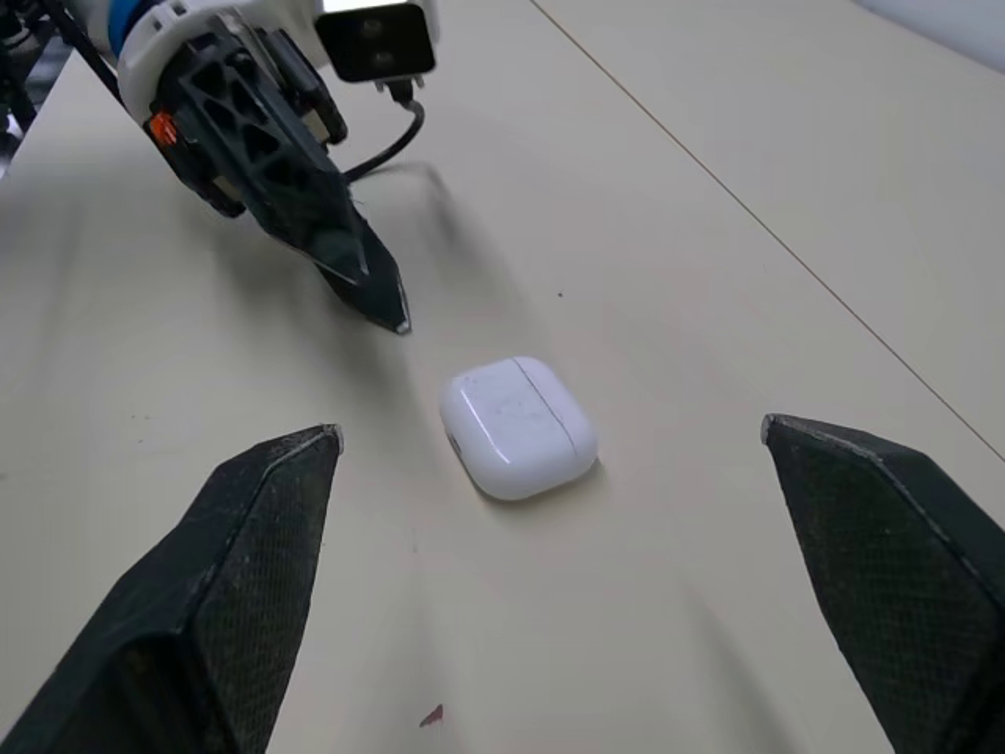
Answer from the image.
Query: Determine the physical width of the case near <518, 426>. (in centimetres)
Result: 4.7 cm
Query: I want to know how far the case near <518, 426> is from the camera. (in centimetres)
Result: 21.6 cm
